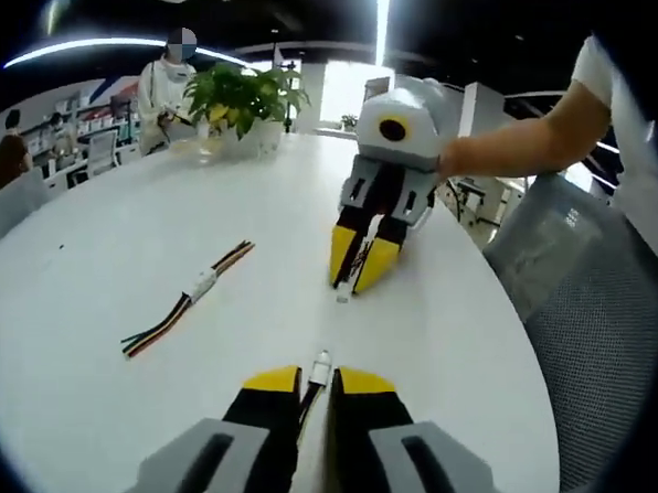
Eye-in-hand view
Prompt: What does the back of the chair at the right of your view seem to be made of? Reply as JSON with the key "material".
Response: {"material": "mesh fabric"}

Prompt: hey which is further back, the potted plant at (241,102) or the spot at (446,244)
Answer in a sentence.
Response: Looking at the potted plant at (241,102) and the spot at (446,244), the one further back is the potted plant at (241,102).

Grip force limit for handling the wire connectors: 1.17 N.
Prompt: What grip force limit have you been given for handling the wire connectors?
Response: 1.17 N

Prompt: what depth is the small white plug at (321,368) at
I need it in m. Answer in a sentence.
Response: From the viewpoint of this photo, the small white plug at (321,368) is 0.119 metres away.

Prompt: depth of the spot at (370,266)
I need it in m. Answer in a sentence.
Response: As far as I can tell, the spot at (370,266) is 0.179 metres from the camera.

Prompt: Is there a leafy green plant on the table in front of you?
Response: Yes, there is.

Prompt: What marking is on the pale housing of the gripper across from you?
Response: A dark circle with a yellow ring

Prompt: How far back from the lens is the spot at (388,295)? I need it in m. Answer in a sentence.
Response: Seen from the camera, the spot at (388,295) lies at a depth of 0.189 metres.

